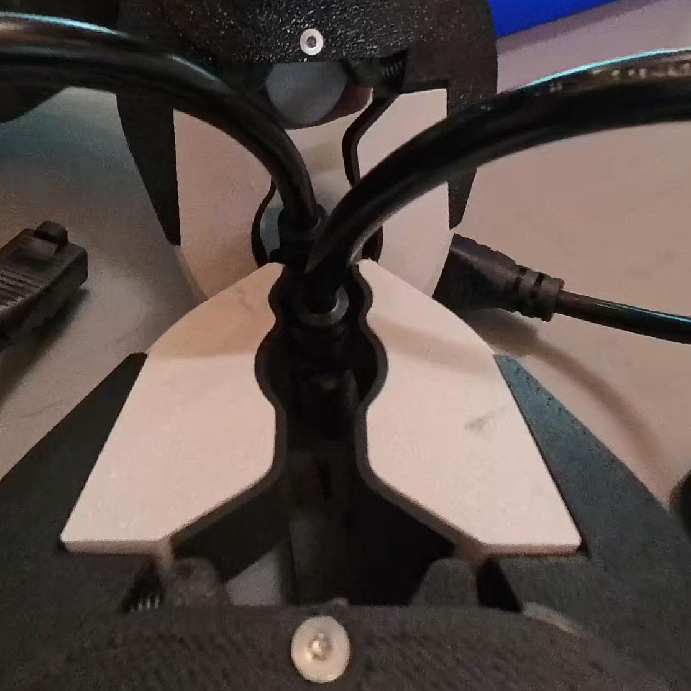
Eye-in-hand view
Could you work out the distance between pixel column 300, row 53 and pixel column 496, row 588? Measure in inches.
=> Around 4.7 inches, point to point.
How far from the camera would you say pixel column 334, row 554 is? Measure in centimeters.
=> Depth: 16.5 centimeters.
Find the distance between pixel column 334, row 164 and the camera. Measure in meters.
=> 0.257 meters.
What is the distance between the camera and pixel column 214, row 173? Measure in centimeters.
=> 13.2 centimeters or so.
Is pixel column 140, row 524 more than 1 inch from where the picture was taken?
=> yes
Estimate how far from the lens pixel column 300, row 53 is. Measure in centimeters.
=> 11.7 centimeters.
